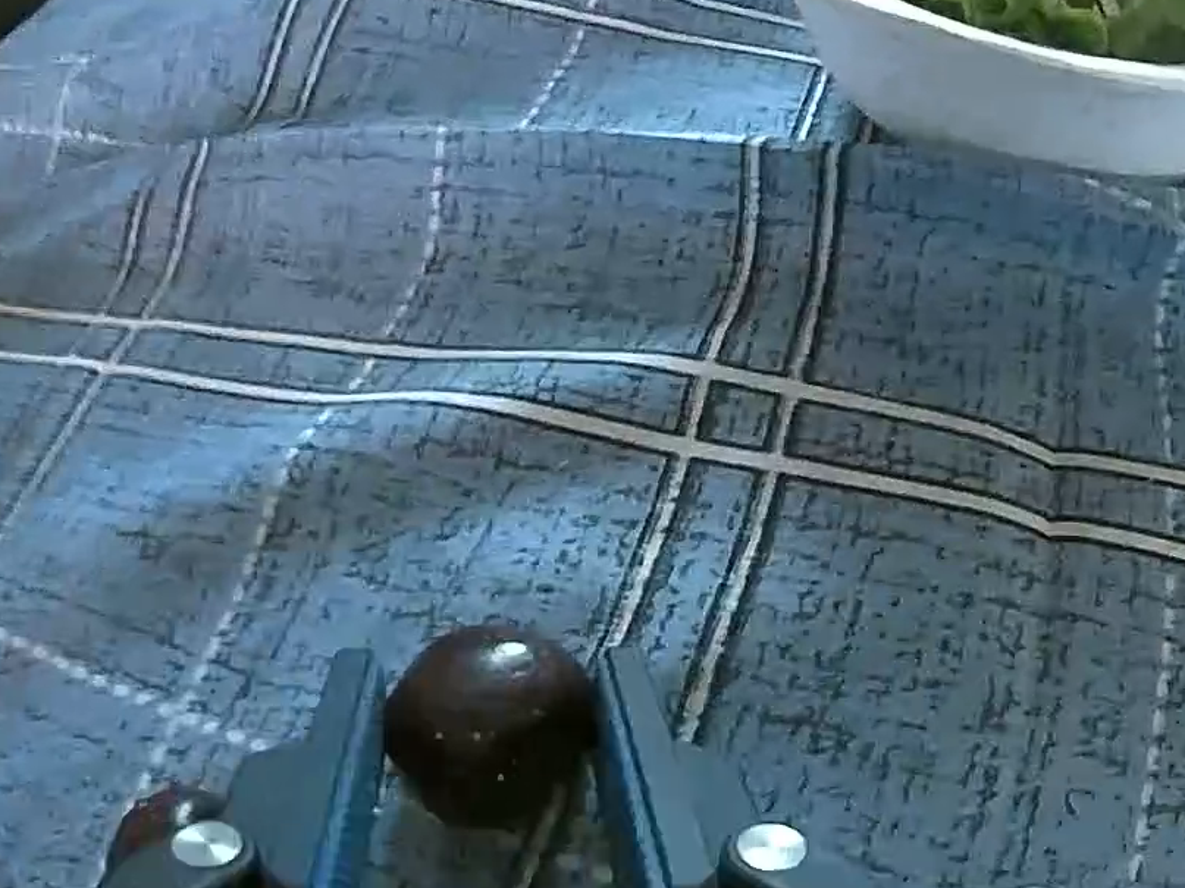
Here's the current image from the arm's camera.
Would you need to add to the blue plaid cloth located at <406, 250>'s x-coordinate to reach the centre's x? yes
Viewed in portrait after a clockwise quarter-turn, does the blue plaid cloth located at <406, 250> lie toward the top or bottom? top
